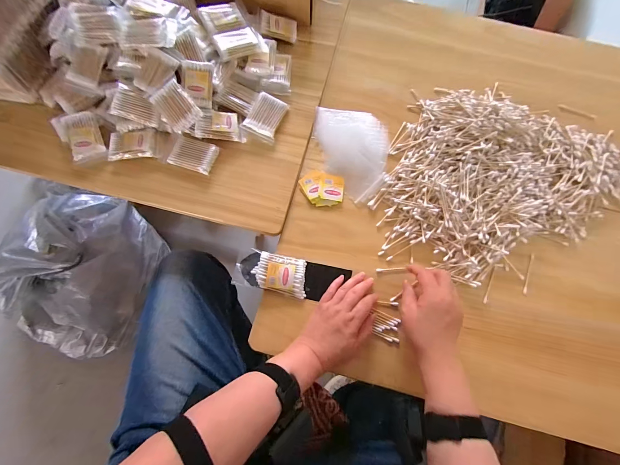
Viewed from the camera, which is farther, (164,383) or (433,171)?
(433,171)

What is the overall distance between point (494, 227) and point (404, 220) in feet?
0.480

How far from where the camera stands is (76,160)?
508 mm

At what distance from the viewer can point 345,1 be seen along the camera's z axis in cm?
62.6

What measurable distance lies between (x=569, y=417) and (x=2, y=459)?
5.384 ft

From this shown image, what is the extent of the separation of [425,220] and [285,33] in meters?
0.470

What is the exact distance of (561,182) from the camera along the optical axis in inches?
20.21

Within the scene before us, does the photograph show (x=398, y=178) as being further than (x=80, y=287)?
No

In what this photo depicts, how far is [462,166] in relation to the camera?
49.9cm

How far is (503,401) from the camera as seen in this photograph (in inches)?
17.18

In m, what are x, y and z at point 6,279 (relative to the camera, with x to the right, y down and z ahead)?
(-0.789, 0.122, 0.737)

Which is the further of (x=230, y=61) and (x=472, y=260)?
(x=230, y=61)

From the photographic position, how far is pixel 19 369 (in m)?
0.966

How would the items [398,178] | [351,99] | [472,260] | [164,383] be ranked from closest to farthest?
1. [164,383]
2. [472,260]
3. [398,178]
4. [351,99]

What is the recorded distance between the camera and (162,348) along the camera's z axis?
1.420ft

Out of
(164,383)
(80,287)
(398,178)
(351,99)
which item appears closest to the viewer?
(164,383)

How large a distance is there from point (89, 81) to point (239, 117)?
27.3 cm

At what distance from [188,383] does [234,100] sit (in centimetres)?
48.4

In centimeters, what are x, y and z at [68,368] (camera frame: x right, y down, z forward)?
(-88.2, 49.9, 103.7)

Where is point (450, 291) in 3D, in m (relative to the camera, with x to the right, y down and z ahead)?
(0.196, 0.082, 0.396)

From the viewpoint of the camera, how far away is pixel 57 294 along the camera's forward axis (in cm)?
76.3

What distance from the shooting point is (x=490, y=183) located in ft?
1.620

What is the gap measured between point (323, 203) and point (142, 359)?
37.9cm
